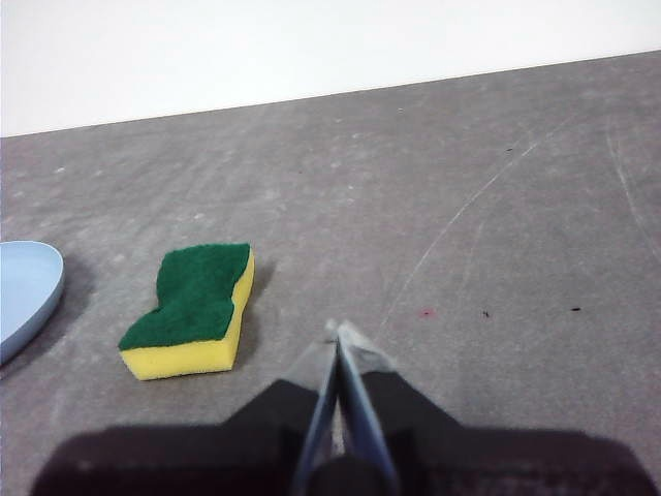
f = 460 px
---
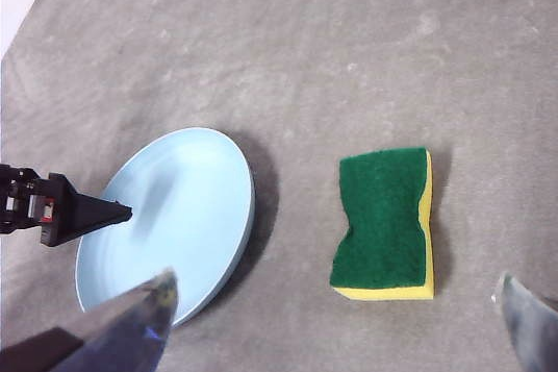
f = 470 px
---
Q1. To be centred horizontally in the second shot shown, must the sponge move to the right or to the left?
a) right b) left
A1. b) left

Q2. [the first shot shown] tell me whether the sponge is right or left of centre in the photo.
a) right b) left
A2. b) left

